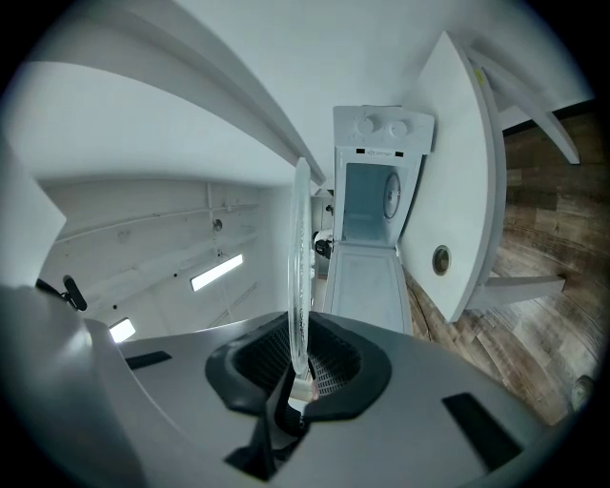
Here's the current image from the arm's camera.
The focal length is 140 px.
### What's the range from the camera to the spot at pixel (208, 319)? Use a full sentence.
The spot at pixel (208, 319) is at a depth of 260.7 cm.

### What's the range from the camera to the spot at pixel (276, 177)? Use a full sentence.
The spot at pixel (276, 177) is at a depth of 203.9 cm.

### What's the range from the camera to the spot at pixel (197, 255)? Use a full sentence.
The spot at pixel (197, 255) is at a depth of 213.3 cm.

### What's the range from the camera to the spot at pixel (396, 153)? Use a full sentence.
The spot at pixel (396, 153) is at a depth of 30.4 cm.

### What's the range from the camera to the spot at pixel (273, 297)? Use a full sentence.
The spot at pixel (273, 297) is at a depth of 446.4 cm.

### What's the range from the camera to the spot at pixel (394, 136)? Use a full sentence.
The spot at pixel (394, 136) is at a depth of 25.9 cm.

